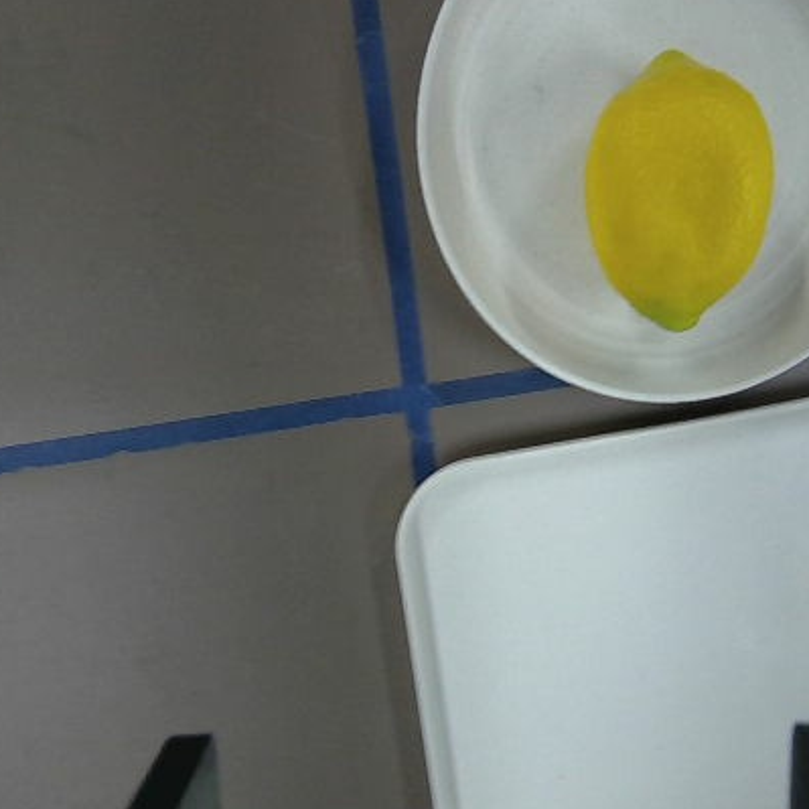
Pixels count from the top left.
Query: Does the lemon at pixel 682,161 appear on the right-hand side relative to the gripper? Write 1 for yes and 0 for no.
Result: 1
Query: how to center the jaws on the bowl at pixel 560,9? left or right, up or down, how much
(in mm)
Result: Right 36 mm; up 182 mm.
Query: Robot, how far up or down in your own frame do you need to shift to line up with the lemon at pixel 682,161? (in mm)
Result: Up 121 mm.
